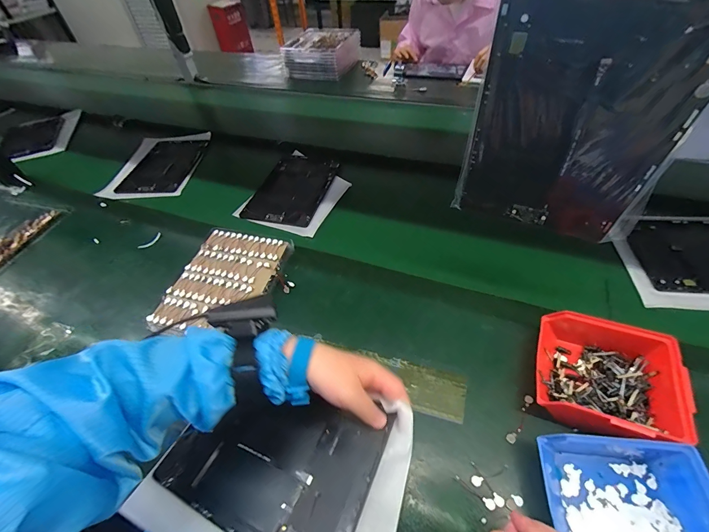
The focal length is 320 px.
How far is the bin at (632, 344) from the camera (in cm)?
38.8
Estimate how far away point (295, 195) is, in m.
0.718
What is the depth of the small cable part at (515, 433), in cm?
39.2
